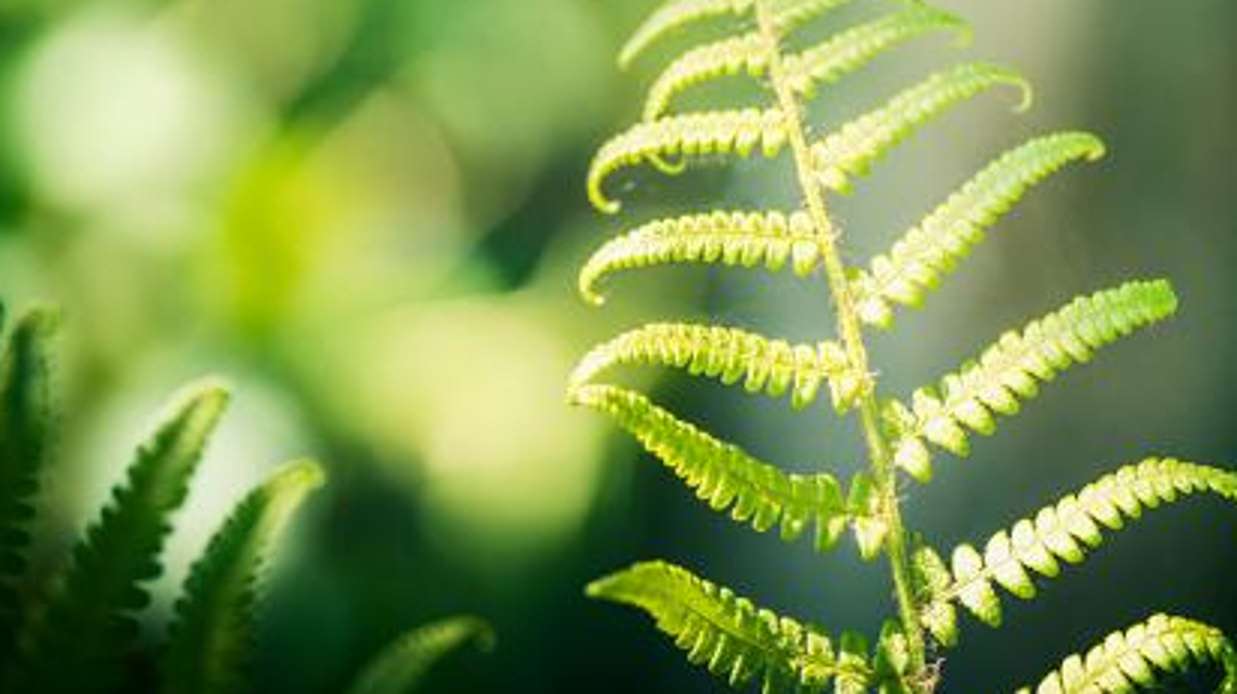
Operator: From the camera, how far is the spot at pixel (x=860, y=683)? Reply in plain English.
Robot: About 12.6 inches.
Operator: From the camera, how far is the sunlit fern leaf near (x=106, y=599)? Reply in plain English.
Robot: About 12.3 inches.
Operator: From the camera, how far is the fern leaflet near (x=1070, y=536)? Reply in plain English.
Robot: About 12.8 inches.
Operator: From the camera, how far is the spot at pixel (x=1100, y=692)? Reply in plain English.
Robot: About 12.5 inches.
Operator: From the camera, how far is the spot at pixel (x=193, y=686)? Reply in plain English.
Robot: About 12.2 inches.
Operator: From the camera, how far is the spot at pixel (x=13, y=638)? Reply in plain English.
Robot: About 12.4 inches.
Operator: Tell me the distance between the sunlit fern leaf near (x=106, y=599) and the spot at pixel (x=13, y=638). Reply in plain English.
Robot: The distance is about 0.8 inches.
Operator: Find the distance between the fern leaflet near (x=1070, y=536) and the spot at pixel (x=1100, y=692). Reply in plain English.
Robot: 1.1 inches or so.
